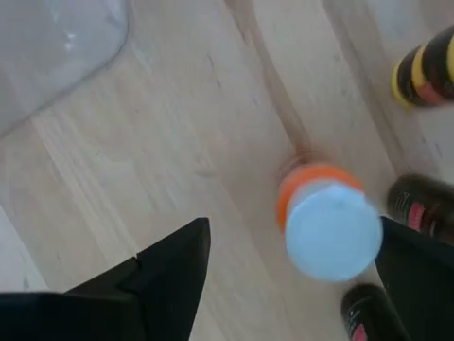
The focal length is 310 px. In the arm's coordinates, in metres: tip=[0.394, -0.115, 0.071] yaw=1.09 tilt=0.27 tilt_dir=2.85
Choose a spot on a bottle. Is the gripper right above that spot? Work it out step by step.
Bottle: at (329, 221)
Spot straight below the gripper: (288, 226)
Gap right in the picture: about 0.011 m
Gap up in the picture: about 0.008 m
Picture right, in the arm's axes = (cos(yaw), sin(yaw)) = (cos(1.09), sin(1.09)) = (0.462, 0.887)
Picture up, in the arm's axes = (-sin(yaw), cos(yaw)) = (-0.887, 0.462)
Move = gap right * picture right + gap up * picture up = 0.011 * (0.462, 0.887) + 0.008 * (-0.887, 0.462) = (-0.002, 0.013) m
Target = tip + move = (0.394, -0.115) + (-0.002, 0.013) = (0.392, -0.102) m
Distance to move = sqrt((-0.002)^2 + 0.013^2) = 0.013 m
Lined up (within 0.02 m)? 0.013 < 0.02, so yes
